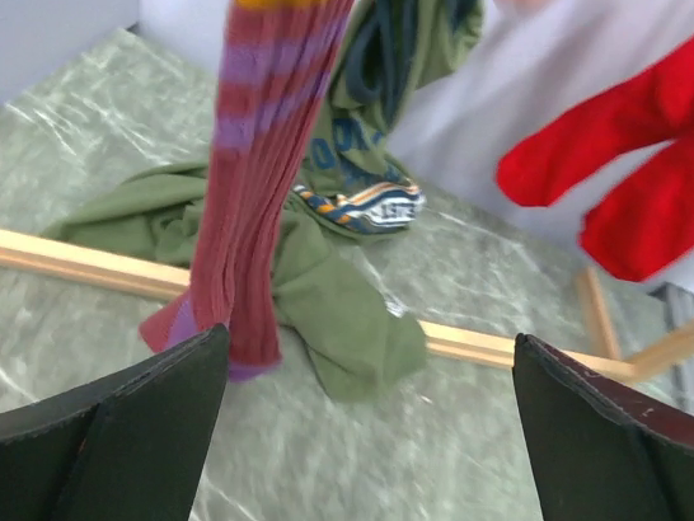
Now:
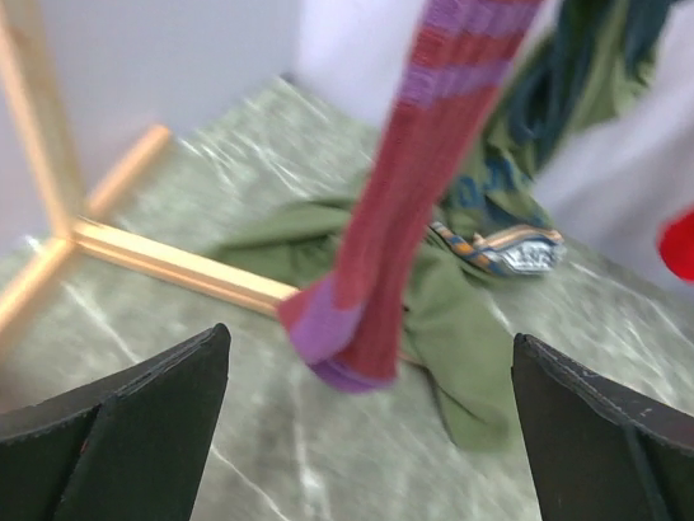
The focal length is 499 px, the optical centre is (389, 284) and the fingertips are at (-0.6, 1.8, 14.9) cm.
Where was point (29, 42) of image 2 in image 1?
out of view
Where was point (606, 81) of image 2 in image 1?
[435, 38]
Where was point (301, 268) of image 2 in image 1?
[160, 241]
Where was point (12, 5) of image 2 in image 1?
out of view
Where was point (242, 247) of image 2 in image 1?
[90, 222]
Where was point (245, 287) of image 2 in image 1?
[101, 267]
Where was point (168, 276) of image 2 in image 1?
[7, 261]
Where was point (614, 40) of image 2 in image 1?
out of view
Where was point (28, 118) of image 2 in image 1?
out of view
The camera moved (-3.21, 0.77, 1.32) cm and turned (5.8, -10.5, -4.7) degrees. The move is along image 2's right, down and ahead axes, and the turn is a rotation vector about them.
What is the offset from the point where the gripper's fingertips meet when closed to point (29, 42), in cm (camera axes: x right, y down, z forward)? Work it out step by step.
Match in image 1: out of view, so can't triangulate
Estimated depth: about 25.0 cm
Right of the camera: about -18.3 cm
Down from the camera: about -12.3 cm
Offset = (right, down, depth) - fingertips = (-18.3, -12.3, 25.0) - (-0.6, 1.8, 14.9) = (-17.7, -14.1, 10.1) cm
Would closing now pinch that exact spot? no
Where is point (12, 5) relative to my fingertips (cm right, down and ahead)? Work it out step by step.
Match in image 1: out of view, so can't triangulate
Estimated depth: about 23.3 cm
Right of the camera: about -17.8 cm
Down from the camera: about -13.2 cm
Offset = (right, down, depth) - fingertips = (-17.8, -13.2, 23.3) - (-0.6, 1.8, 14.9) = (-17.2, -15.0, 8.4) cm
Would closing now pinch that exact spot? no
